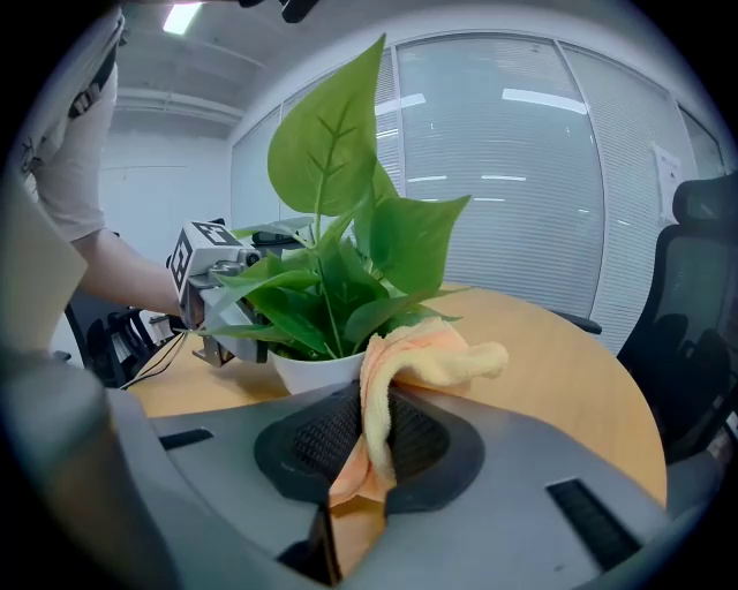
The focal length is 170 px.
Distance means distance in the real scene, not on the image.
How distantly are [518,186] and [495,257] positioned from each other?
381 mm

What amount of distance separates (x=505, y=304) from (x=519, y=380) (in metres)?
0.352

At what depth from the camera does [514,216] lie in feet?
2.171

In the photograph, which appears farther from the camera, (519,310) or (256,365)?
(519,310)

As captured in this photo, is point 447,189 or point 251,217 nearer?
point 447,189

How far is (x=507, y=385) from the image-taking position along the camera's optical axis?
18.3 cm

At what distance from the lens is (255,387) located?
203mm

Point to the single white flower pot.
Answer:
(310,370)

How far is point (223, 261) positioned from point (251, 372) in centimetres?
18.0

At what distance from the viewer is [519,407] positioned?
146 mm

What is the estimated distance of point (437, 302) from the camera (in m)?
0.512

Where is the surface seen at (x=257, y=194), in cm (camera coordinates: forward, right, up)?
(143.8, -115.4, 101.9)

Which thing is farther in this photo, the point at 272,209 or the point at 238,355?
the point at 272,209

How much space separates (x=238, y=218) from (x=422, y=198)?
211.0cm

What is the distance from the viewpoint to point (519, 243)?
0.683 meters

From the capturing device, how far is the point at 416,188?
2.759ft

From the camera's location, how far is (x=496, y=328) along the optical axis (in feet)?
1.082

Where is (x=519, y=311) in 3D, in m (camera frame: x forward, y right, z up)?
(0.401, 0.412, -0.047)
